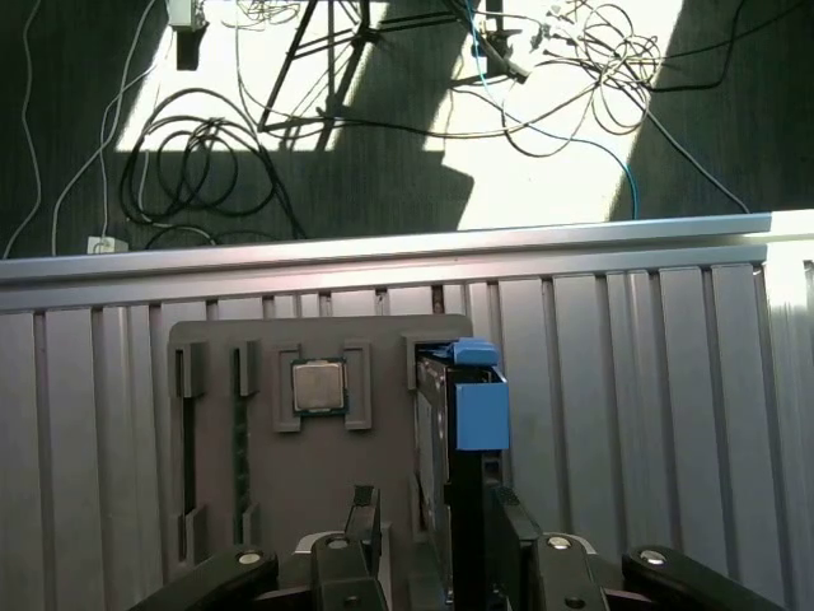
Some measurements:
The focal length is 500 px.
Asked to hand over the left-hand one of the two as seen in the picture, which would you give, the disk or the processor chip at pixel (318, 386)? the processor chip
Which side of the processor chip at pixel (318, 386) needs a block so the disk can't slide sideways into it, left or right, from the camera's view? right
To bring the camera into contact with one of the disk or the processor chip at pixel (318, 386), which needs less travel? the disk
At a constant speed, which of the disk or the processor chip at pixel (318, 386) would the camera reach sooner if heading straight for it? the disk
